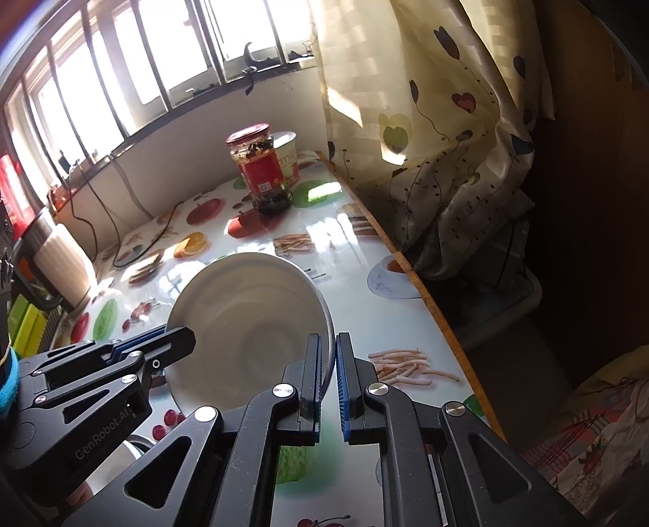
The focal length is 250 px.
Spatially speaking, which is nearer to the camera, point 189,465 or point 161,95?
point 189,465

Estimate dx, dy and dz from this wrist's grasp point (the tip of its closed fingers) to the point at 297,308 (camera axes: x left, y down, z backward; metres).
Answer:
(0.017, -0.017, -0.017)

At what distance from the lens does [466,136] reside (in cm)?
34.8

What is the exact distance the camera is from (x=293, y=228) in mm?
337

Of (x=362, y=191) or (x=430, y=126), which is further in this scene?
(x=362, y=191)

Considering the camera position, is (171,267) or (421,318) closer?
(421,318)

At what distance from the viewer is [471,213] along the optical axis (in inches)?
14.53

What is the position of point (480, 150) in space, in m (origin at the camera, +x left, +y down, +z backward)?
(-0.286, -0.229, -0.347)

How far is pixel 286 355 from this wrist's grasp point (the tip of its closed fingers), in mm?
41

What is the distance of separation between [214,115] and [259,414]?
23.22 inches

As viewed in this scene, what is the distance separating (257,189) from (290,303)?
25.0 cm

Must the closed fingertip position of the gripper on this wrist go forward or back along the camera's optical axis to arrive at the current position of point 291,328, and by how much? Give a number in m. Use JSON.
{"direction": "forward", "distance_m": 0.023}

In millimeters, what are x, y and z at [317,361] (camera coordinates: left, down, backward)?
(3, 36, -99)

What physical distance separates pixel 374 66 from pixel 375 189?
9.71 inches

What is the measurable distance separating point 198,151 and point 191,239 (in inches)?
9.92

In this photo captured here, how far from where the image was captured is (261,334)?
161 mm

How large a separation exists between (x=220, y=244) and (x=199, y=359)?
0.246 m

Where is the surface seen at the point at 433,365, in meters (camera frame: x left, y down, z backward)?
(-0.088, 0.072, -0.178)

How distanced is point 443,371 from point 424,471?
15.2 cm

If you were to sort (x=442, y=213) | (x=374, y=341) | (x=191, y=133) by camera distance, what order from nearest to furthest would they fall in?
(x=374, y=341) < (x=442, y=213) < (x=191, y=133)

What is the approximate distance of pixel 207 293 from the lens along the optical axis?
0.154m

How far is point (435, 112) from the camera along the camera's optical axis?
34.8 centimetres

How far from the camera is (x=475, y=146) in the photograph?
0.349 m

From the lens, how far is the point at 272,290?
0.153 metres

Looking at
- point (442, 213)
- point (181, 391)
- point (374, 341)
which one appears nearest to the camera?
point (181, 391)

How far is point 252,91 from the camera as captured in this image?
421mm

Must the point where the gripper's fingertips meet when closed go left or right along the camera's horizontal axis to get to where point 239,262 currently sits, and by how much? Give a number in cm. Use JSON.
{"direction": "left", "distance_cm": 5.4}
